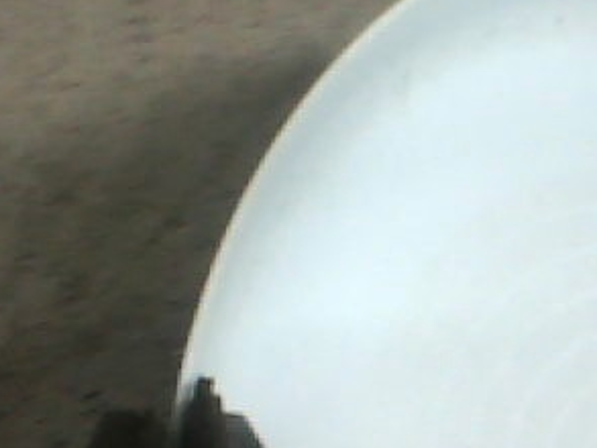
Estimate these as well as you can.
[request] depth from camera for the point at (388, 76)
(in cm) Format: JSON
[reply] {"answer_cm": 16.8}
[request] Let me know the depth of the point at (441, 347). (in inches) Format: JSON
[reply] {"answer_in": 6.6}
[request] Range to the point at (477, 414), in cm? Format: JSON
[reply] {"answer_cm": 16.9}
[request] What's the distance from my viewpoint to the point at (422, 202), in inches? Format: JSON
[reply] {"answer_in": 6.8}
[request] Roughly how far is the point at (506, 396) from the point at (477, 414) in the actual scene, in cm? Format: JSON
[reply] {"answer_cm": 0.6}
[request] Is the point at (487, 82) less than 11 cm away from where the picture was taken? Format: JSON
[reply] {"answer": false}
